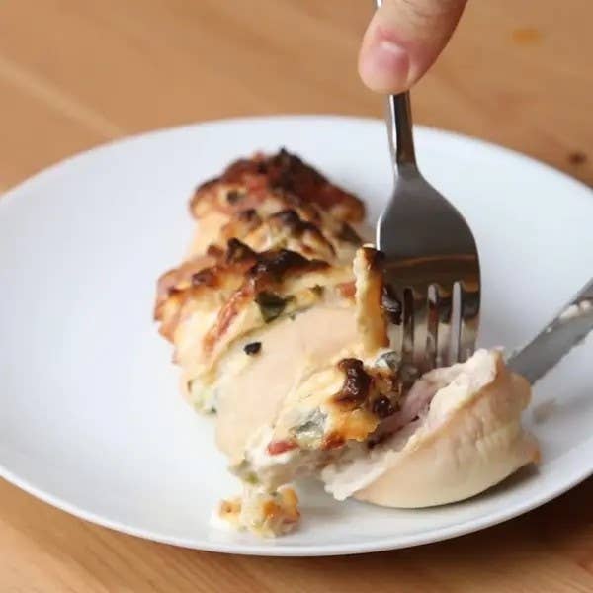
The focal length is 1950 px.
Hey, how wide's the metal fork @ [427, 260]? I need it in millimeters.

24 mm

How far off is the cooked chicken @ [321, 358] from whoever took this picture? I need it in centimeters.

51 cm

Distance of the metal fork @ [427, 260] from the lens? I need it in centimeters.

52 cm

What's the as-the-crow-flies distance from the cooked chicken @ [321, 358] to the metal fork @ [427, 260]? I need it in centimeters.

4 cm

